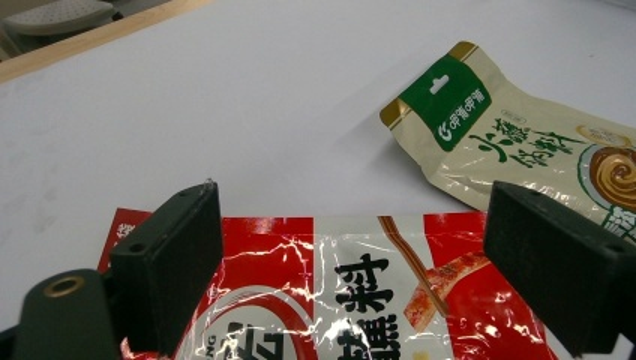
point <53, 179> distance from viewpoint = 215 millimeters.
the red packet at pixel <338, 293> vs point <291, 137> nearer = The red packet at pixel <338, 293>.
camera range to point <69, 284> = 62 millimeters.
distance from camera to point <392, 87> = 258 millimeters.
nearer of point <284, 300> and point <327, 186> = Point <284, 300>.
